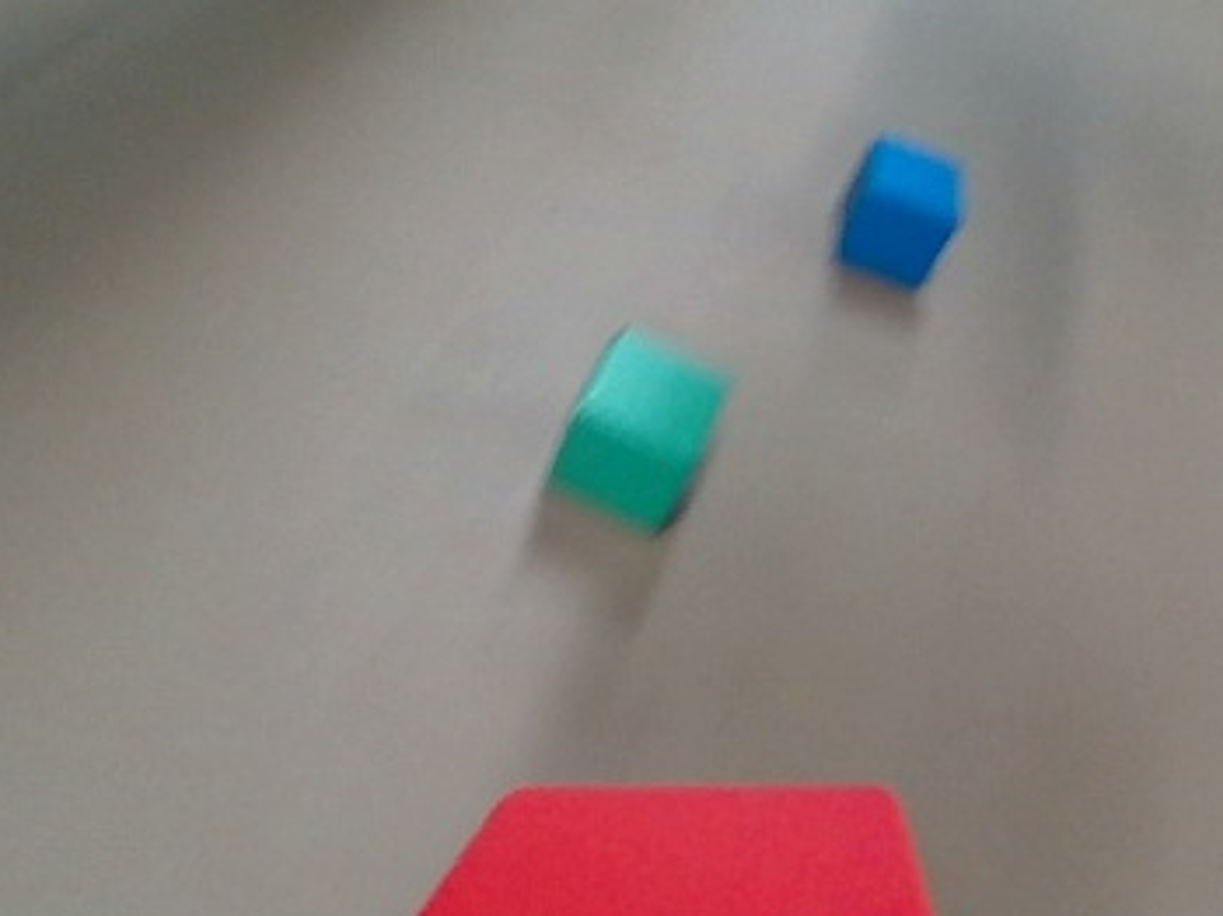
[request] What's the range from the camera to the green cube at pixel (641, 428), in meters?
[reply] 0.512 m
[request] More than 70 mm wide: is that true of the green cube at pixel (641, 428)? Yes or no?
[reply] No
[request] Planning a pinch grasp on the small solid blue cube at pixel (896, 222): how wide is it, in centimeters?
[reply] 5.5 cm
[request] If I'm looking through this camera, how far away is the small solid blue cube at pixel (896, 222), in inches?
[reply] 27.0 in
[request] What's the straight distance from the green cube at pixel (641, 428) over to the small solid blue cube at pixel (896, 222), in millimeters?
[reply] 238 mm
